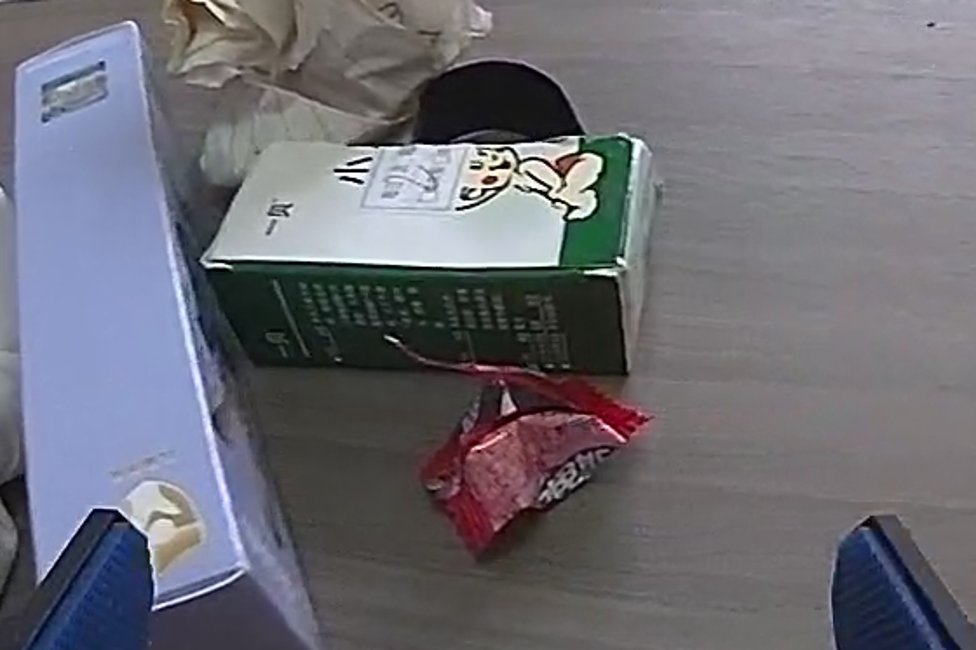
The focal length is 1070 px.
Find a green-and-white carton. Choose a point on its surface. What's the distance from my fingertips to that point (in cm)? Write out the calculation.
Where the fingertips would meet: at (504, 541), depth ≈ 12.9 cm
Green-and-white carton: at (410, 255), depth ≈ 19.0 cm
Forward = object depth - fingertip depth = 19.0 - 12.9 = 6.1 cm
Right of the fingertips ≈ -1.6 cm
Down from the fingertips ≈ -3.5 cm
Total distance = √(forward² + right² + down²) = √(6.1² + (-1.6)² + (-3.5)²) = 7.2 cm
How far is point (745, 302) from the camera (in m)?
0.207
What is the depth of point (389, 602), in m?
0.176
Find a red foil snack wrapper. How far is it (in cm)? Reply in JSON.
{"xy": [537, 436], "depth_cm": 17.7}
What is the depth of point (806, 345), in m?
0.197
